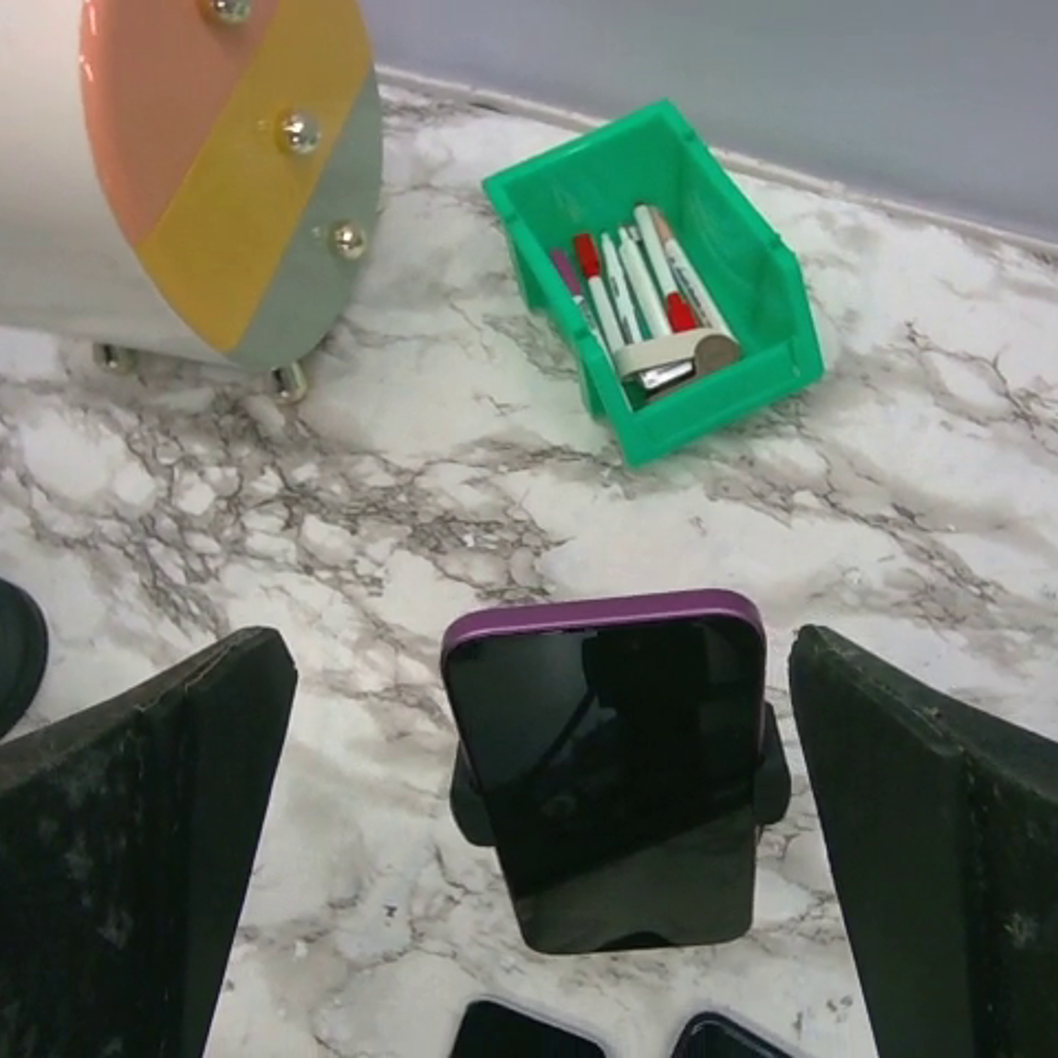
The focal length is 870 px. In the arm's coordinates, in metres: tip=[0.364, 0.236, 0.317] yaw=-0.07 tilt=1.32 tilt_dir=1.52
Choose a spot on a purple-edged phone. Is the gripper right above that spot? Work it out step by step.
Purple-edged phone: at (609, 717)
Going straight down, the gripper lands at: (565, 715)
Offset right in the image ≈ 0.010 m
Offset up in the image ≈ 0.000 m
Image right, in the arm's axes = (cos(yaw), sin(yaw)) = (cos(-0.07), sin(-0.07)) = (0.998, -0.070)
Image up, in the arm's axes = (-sin(yaw), cos(yaw)) = (0.070, 0.998)
Move = offset right × image right + offset up × image up = 0.010 × (0.998, -0.070) + 0.000 × (0.070, 0.998) = (0.010, -0.001) m
Target = tip + move = (0.364, 0.236) + (0.010, -0.001) = (0.374, 0.235) m
Distance to move = √(0.010² + (-0.001)²) = 0.010 m
Lined up (within 0.02 m)? 0.010 < 0.02, so yes
